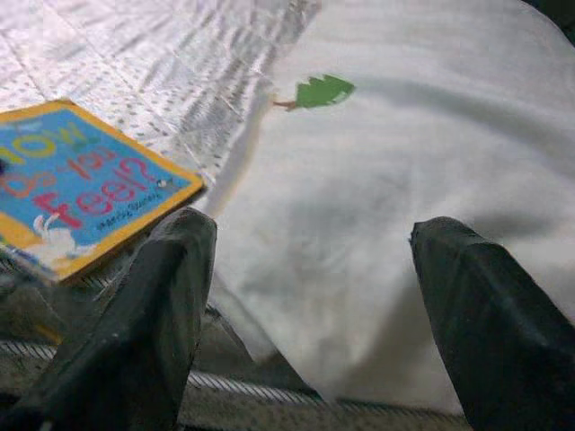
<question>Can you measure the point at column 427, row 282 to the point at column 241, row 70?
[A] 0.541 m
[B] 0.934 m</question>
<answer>[A]</answer>
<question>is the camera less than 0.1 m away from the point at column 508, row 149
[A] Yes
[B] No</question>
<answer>[B]</answer>
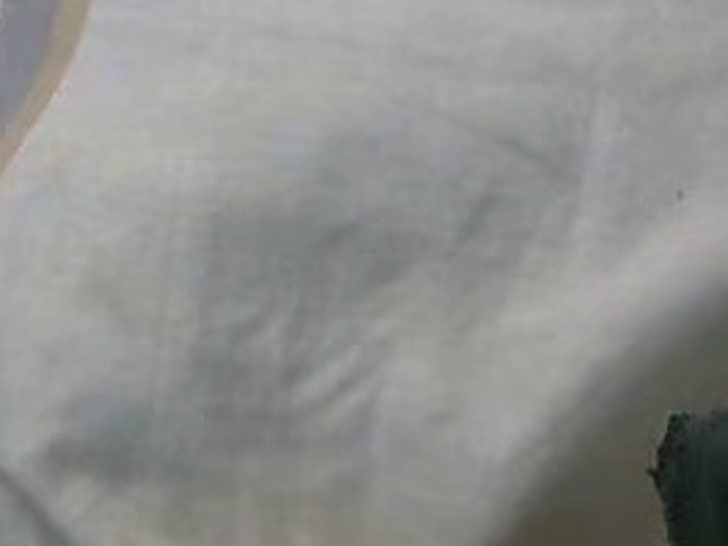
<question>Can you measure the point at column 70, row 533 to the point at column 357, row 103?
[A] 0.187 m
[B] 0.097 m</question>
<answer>[B]</answer>
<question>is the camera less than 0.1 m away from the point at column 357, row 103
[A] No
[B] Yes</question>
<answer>[A]</answer>
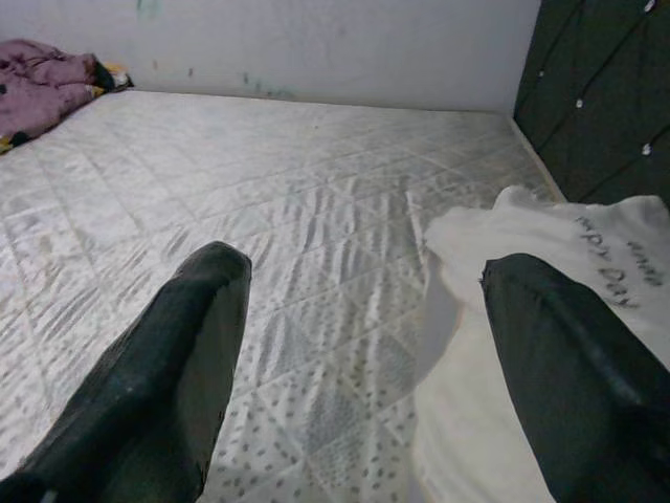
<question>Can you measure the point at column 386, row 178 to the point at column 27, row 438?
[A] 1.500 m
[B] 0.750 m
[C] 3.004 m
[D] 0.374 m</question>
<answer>[B]</answer>
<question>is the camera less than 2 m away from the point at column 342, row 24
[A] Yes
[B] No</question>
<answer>[A]</answer>
